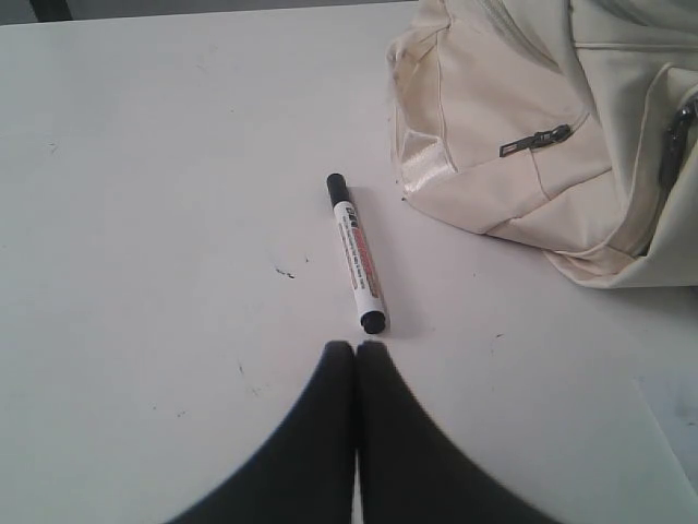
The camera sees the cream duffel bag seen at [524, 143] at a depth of 34 centimeters.
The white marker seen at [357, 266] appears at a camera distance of 33 centimeters.
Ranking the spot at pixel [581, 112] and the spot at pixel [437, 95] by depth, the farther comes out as the spot at pixel [437, 95].
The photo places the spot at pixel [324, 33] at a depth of 66 centimeters.
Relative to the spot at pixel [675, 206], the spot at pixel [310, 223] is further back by 14 centimeters.
